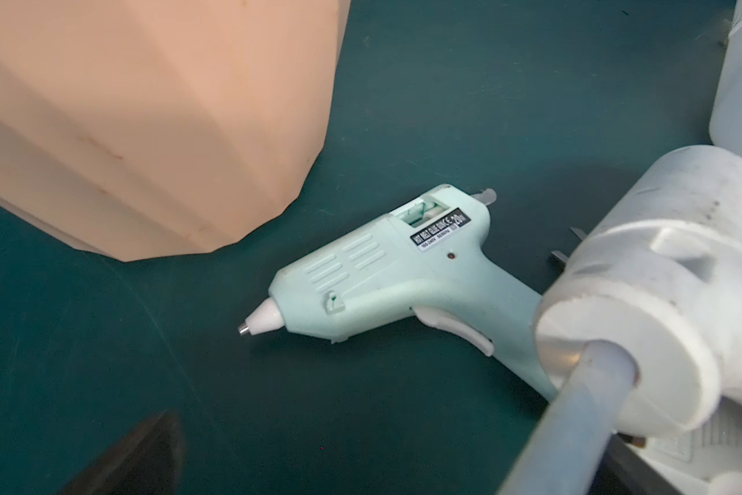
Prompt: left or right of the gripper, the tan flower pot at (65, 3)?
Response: left

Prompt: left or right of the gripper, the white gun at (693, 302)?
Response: right

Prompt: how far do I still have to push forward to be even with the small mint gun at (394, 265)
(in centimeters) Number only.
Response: 6

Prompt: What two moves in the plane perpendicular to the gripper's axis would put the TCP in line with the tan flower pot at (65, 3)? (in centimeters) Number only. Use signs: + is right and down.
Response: -5, -9

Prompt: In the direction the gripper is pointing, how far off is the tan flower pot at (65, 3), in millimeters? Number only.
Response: 8

